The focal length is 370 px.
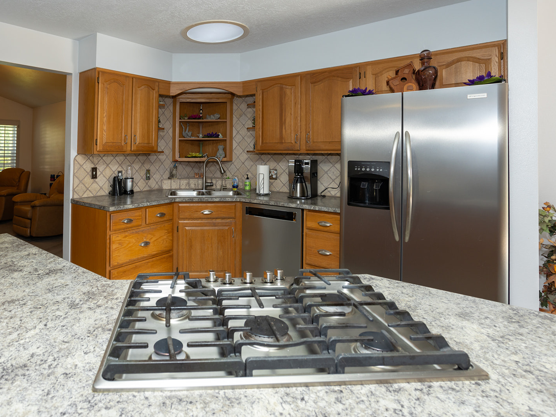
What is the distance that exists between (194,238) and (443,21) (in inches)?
109

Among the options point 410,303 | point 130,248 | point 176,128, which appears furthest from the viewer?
point 176,128

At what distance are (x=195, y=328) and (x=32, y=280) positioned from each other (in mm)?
701

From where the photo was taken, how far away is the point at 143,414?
53 centimetres

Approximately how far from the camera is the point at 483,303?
1016mm

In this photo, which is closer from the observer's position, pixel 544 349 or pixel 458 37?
pixel 544 349

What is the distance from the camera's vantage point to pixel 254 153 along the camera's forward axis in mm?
4208

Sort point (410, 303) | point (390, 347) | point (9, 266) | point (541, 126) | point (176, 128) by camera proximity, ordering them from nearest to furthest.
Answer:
point (390, 347) < point (410, 303) < point (9, 266) < point (541, 126) < point (176, 128)

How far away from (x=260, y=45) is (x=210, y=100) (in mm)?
840

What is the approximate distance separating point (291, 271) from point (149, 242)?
1338 mm

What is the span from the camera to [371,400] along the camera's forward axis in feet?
1.87

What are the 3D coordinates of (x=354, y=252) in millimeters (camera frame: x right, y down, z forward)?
(528, 306, 2552)

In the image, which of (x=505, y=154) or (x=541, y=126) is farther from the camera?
(x=541, y=126)

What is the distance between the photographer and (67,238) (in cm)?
356

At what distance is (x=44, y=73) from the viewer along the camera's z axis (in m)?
5.72

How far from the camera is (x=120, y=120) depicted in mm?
3562

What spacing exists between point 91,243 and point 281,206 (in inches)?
67.3

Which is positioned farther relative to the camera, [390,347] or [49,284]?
[49,284]

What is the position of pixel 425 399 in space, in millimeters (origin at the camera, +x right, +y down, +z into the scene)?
(230, 299, 574)

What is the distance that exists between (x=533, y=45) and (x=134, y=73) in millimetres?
3286

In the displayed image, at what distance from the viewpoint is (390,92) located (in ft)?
9.50

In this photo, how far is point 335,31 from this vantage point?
10.7 ft

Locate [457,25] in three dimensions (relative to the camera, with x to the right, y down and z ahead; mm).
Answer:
(1299, -1328, 2664)
